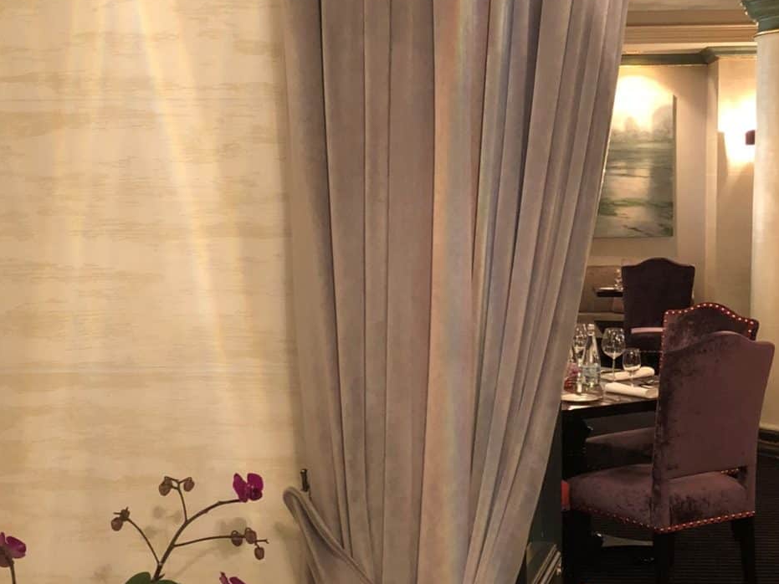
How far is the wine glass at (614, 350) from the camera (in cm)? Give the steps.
Edge pixels: (610, 326), (616, 369)
Actual size ≈ 19.5 cm
Apparent size = √((616 − 610)² + (369 − 326)²) = 43 px
Focal length ≈ 1300 px
Depth = focal length × actual size ÷ apparent size = 1300 × 19.5 ÷ 43 = 589.5 cm
